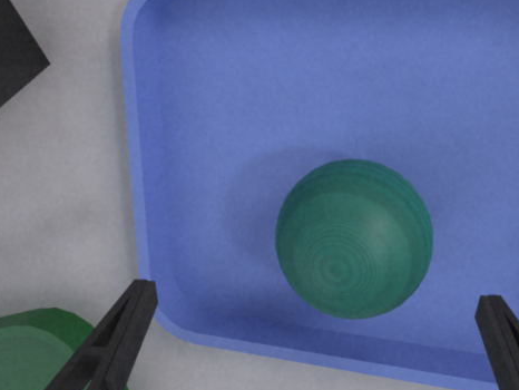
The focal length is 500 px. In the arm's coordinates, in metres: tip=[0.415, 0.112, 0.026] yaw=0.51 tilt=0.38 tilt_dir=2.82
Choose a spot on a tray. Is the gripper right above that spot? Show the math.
Tray: at (414, 95)
Spot straight below the gripper: (323, 285)
Gap right in the picture ≈ 0.020 m
Gap up in the picture ≈ 0.056 m
Picture right, in the arm's axes = (cos(yaw), sin(yaw)) = (cos(0.51), sin(0.51)) = (0.873, 0.488)
Picture up, in the arm's axes = (-sin(yaw), cos(yaw)) = (-0.488, 0.873)
Move = gap right × picture right + gap up × picture up = 0.020 × (0.873, 0.488) + 0.056 × (-0.488, 0.873) = (-0.010, 0.059) m
New position = tip + move = (0.415, 0.112) + (-0.010, 0.059) = (0.405, 0.171) m
Distance to move = √((-0.010)² + 0.059²) = 0.060 m
Lined up (within 0.02 m)? 0.060 ≥ 0.02, so no
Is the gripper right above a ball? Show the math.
Ball: at (354, 239)
Spot straight below the gripper: (323, 285)
Gap right in the picture ≈ 0.009 m
Gap up in the picture ≈ 0.017 m
Picture right, in the arm's axes = (cos(yaw), sin(yaw)) = (cos(0.51), sin(0.51)) = (0.873, 0.488)
Picture up, in the arm's axes = (-sin(yaw), cos(yaw)) = (-0.488, 0.873)
Move = gap right × picture right + gap up × picture up = 0.009 × (0.873, 0.488) + 0.017 × (-0.488, 0.873) = (0.000, 0.019) m
New position = tip + move = (0.415, 0.112) + (0.000, 0.019) = (0.415, 0.131) m
Distance to move = √(0.000² + 0.019²) = 0.019 m
Lined up (within 0.02 m)? 0.019 < 0.02, so yes
